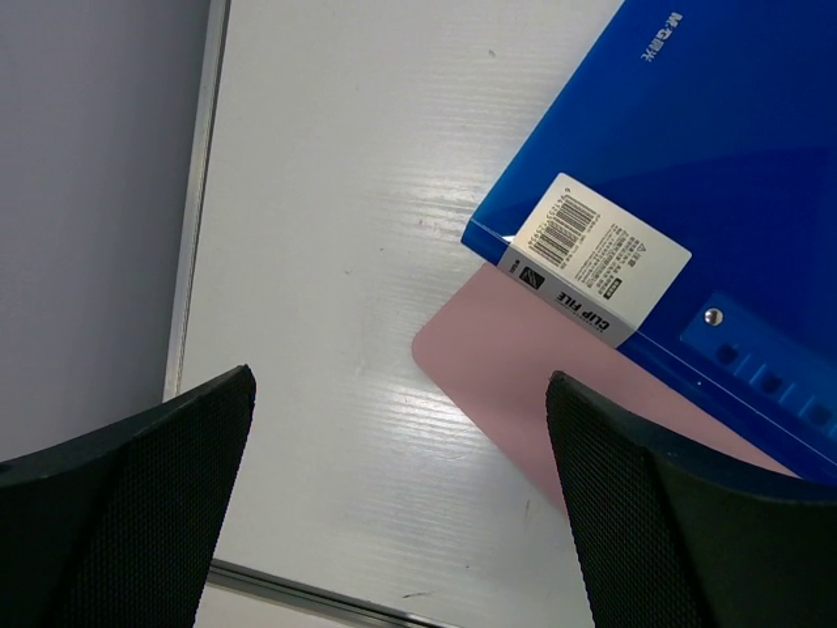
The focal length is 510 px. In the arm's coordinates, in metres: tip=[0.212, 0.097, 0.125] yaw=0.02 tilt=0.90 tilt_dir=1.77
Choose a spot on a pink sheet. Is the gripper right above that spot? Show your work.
Pink sheet: pixel (492, 347)
Going straight down, the gripper lands at: (454, 351)
Error right in the picture ≈ 0.020 m
Error up in the picture ≈ 0.004 m
Picture right, in the arm's axes = (cos(yaw), sin(yaw)) = (cos(0.02), sin(0.02)) = (1.000, 0.020)
Picture up, in the arm's axes = (-sin(yaw), cos(yaw)) = (-0.020, 1.000)
Move = error right × picture right + error up × picture up = 0.020 × (1.000, 0.020) + 0.004 × (-0.020, 1.000) = (0.020, 0.004) m
New position = tip + move = (0.212, 0.097) + (0.020, 0.004) = (0.232, 0.101) m
Distance to move = √(0.020² + 0.004²) = 0.02040 m
Lined up (within 0.02 m)? 0.02040 ≥ 0.02, so no
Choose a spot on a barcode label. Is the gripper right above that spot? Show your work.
Barcode label: pixel (565, 228)
Going straight down, the gripper lands at: (454, 351)
Error right in the picture ≈ 0.054 m
Error up in the picture ≈ 0.060 m
Picture right, in the arm's axes = (cos(yaw), sin(yaw)) = (cos(0.02), sin(0.02)) = (1.000, 0.020)
Picture up, in the arm's axes = (-sin(yaw), cos(yaw)) = (-0.020, 1.000)
Move = error right × picture right + error up × picture up = 0.054 × (1.000, 0.020) + 0.060 × (-0.020, 1.000) = (0.053, 0.061) m
New position = tip + move = (0.212, 0.097) + (0.053, 0.061) = (0.265, 0.158) m
Distance to move = √(0.053² + 0.061²) = 0.081 m
Lined up (within 0.02 m)? 0.081 ≥ 0.02, so no
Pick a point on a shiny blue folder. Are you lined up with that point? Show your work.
Shiny blue folder: pixel (696, 117)
Going straight down, the gripper lands at: (454, 351)
Error right in the picture ≈ 0.112 m
Error up in the picture ≈ 0.112 m
Picture right, in the arm's axes = (cos(yaw), sin(yaw)) = (cos(0.02), sin(0.02)) = (1.000, 0.020)
Picture up, in the arm's axes = (-sin(yaw), cos(yaw)) = (-0.020, 1.000)
Move = error right × picture right + error up × picture up = 0.112 × (1.000, 0.020) + 0.112 × (-0.020, 1.000) = (0.110, 0.114) m
New position = tip + move = (0.212, 0.097) + (0.110, 0.114) = (0.322, 0.211) m
Distance to move = √(0.110² + 0.114²) = 0.158 m
Lined up (within 0.02 m)? 0.158 ≥ 0.02, so no
